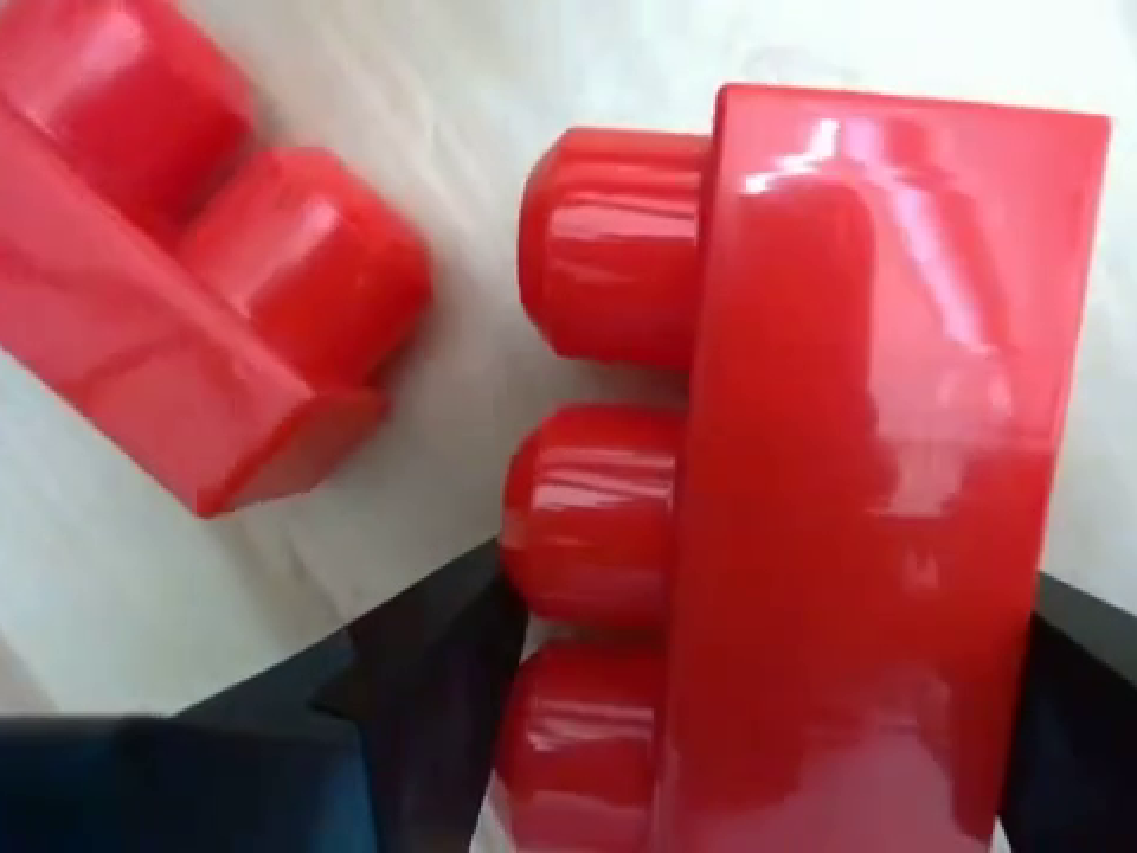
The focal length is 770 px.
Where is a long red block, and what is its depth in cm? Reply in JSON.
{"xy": [207, 304], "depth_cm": 8.5}
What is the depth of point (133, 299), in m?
0.083
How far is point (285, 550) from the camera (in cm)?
12.0
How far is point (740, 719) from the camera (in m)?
0.080
